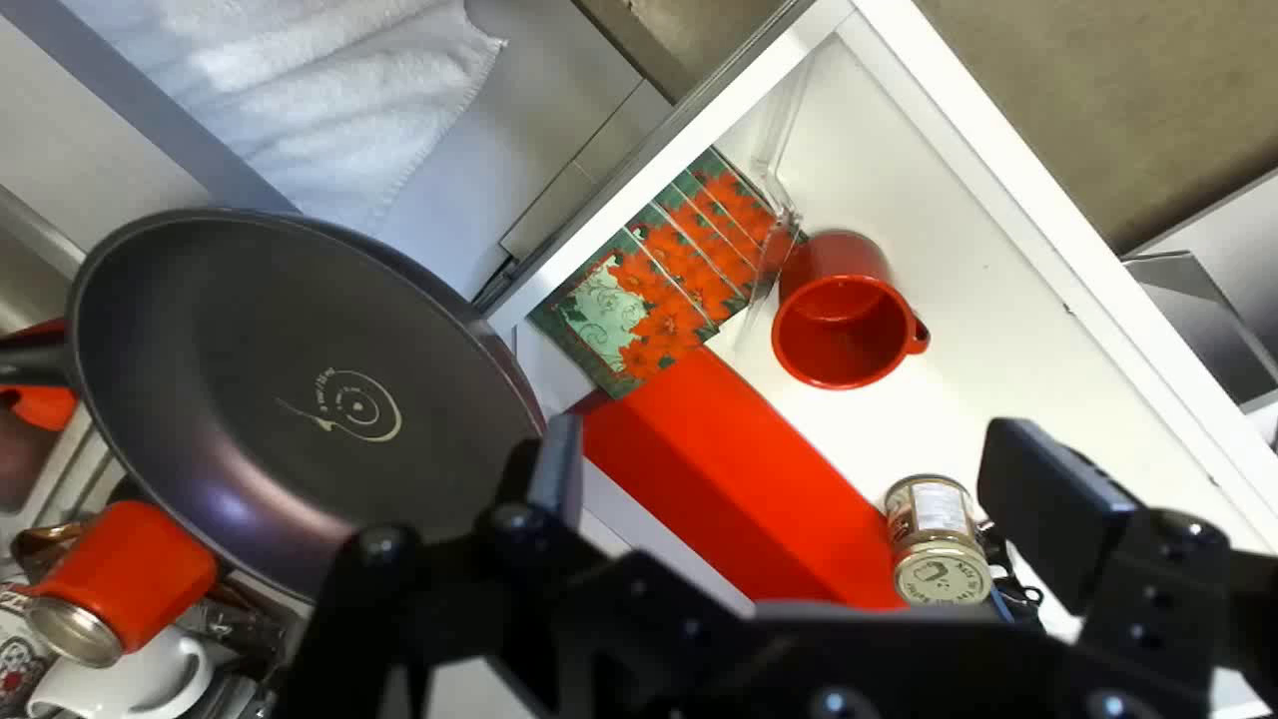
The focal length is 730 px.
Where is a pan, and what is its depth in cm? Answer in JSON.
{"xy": [304, 390], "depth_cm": 49.0}
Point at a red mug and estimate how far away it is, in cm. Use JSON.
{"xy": [850, 328], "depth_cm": 55.7}
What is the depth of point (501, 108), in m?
0.798
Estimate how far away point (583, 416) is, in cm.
68.8
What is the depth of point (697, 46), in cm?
137.0
